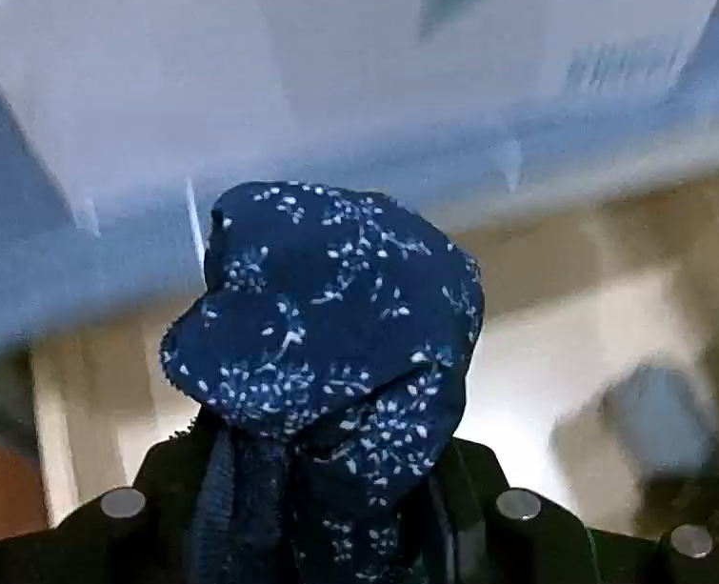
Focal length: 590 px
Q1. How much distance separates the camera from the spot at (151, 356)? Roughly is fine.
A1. 13 inches

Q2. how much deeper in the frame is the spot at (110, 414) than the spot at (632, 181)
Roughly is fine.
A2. 3 inches

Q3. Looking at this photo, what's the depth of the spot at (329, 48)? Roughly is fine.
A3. 7 inches

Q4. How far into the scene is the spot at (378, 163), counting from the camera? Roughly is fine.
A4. 9 inches

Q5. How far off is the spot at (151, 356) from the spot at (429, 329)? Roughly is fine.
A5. 11 inches

